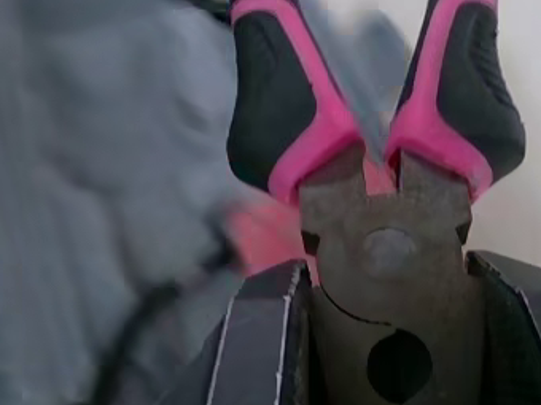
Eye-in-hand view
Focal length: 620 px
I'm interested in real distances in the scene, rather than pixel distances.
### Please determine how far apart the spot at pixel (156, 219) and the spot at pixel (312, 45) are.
Approximately 109 millimetres.

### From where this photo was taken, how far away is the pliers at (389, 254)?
Approximately 86 millimetres.

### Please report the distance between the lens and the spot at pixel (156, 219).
Approximately 203 millimetres.

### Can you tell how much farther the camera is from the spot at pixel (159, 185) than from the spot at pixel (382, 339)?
Approximately 129 millimetres.

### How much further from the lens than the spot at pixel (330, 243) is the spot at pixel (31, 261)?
Approximately 90 millimetres.

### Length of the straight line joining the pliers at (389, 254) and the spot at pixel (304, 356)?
Approximately 19 millimetres.

